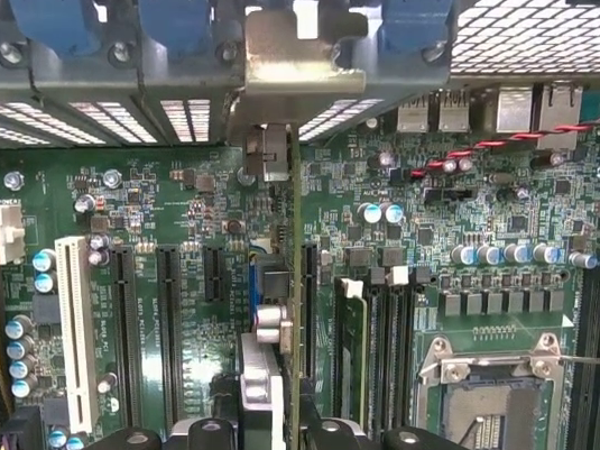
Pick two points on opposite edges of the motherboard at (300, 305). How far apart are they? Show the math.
Physical span ≈ 27.3 cm
Edge pixels: (4, 302), (578, 308)
Span in pixels = √((578 - 4)² + (308 - 302)²) = 574 px
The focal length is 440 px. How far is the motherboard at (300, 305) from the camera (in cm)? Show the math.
Distance = focal length × physical span / span in pixels = 440 × 27.3 / 574 = 20.9 cm
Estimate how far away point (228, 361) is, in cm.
20.6
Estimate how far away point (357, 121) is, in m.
0.137
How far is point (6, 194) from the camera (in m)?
0.190
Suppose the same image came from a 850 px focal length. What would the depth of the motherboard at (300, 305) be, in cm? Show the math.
Distance = focal length × physical span / span in pixels = 850 × 27.3 / 574 = 40.4 cm
